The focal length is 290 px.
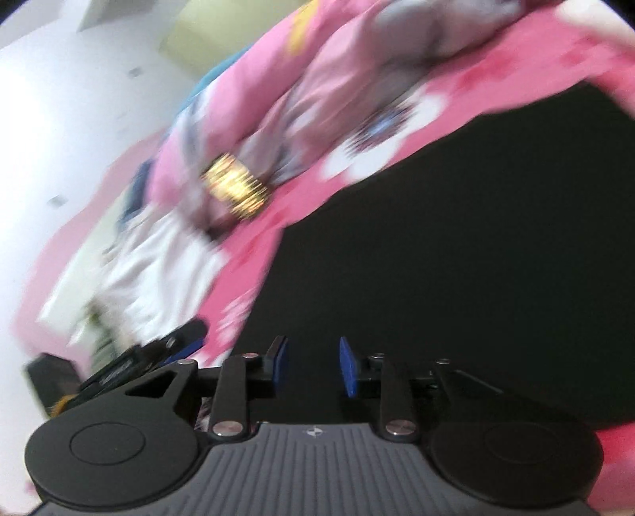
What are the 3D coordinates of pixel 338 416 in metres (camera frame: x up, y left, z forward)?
(-0.089, -0.014, 0.168)

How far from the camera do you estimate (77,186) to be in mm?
1080

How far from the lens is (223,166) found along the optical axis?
57.2cm

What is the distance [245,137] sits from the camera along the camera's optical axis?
1.799ft

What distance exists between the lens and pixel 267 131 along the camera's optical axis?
52.7cm

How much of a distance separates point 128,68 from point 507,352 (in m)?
2.426

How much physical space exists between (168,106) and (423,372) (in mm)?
2191

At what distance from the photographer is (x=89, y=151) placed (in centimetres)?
115.3

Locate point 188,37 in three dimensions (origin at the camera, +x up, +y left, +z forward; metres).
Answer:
(1.776, 0.962, 1.557)

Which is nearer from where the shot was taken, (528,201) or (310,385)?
(528,201)

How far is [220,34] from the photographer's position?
155.2 cm

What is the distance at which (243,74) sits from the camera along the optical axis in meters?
0.469

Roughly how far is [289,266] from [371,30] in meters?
0.386

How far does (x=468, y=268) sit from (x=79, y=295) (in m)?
1.288

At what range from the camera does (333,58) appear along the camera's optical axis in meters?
0.392

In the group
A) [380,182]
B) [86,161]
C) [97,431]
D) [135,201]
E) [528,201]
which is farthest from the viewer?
[86,161]

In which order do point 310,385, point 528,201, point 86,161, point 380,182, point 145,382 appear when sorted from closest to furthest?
point 145,382
point 528,201
point 310,385
point 380,182
point 86,161

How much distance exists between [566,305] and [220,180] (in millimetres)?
611

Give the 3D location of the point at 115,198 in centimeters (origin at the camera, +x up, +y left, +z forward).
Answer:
(36.3, 99.2, 119.5)

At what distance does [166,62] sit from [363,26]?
2.243 metres

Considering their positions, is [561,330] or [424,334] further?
[424,334]

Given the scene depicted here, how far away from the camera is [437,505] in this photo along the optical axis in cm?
3.4
